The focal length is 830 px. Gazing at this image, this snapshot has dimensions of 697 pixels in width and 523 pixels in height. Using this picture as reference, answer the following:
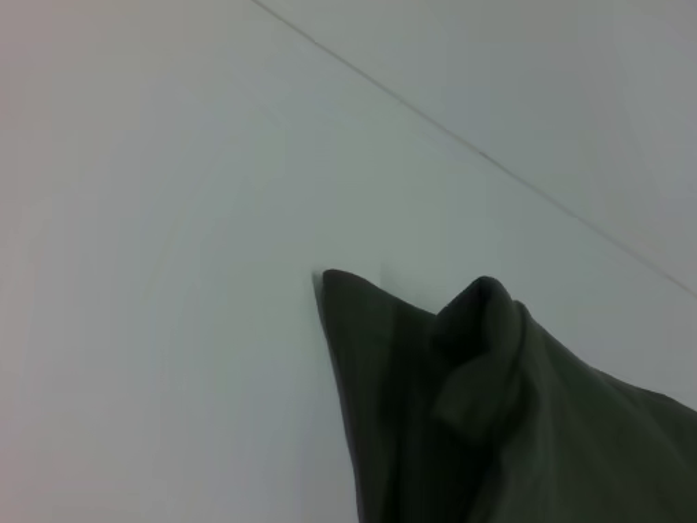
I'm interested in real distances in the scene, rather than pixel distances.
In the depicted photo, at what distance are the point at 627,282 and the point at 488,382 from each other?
197 millimetres

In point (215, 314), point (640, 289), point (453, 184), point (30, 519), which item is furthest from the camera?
point (640, 289)

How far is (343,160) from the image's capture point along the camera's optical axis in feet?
1.011

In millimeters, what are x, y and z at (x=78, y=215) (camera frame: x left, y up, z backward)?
(69, 12, -211)

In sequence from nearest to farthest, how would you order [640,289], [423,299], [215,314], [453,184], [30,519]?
[30,519] → [215,314] → [423,299] → [453,184] → [640,289]

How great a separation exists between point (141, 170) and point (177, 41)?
0.065m

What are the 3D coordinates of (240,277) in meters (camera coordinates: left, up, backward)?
(0.031, -0.005, -0.239)

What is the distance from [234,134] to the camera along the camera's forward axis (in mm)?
273

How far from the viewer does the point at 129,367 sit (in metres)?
0.197

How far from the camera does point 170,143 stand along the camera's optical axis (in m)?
0.249

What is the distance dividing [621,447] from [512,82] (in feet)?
0.753

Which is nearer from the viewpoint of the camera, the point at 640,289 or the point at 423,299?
the point at 423,299

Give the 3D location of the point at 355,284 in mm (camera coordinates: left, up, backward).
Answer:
(-2, -7, -265)

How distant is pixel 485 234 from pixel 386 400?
4.84 inches

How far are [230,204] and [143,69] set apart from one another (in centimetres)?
5.1

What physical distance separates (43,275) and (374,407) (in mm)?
103

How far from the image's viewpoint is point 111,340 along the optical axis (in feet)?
0.647

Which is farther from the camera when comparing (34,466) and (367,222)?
(367,222)

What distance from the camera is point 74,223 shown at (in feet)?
0.684

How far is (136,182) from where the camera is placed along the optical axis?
0.757ft

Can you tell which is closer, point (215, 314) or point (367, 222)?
point (215, 314)

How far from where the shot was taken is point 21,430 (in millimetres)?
170

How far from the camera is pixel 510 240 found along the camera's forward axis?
364 millimetres
